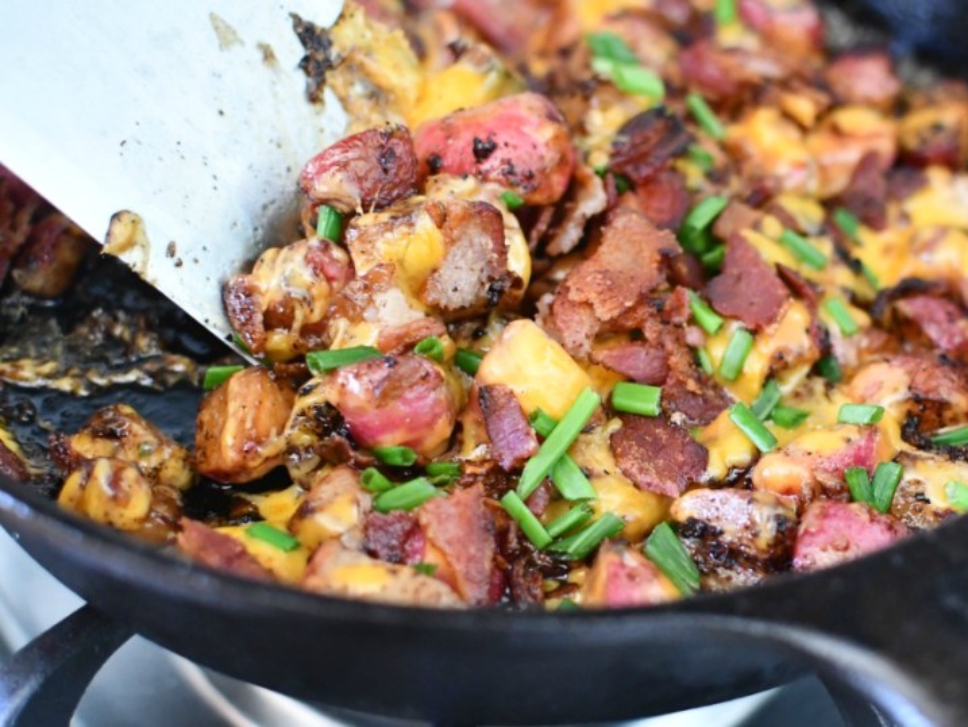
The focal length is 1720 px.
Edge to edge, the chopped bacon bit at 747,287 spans 0.6 inches.
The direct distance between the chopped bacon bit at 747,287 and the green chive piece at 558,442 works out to 2.2 inches.
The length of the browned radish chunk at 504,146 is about 1.2 inches.
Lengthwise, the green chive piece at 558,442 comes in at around 0.9 inches.
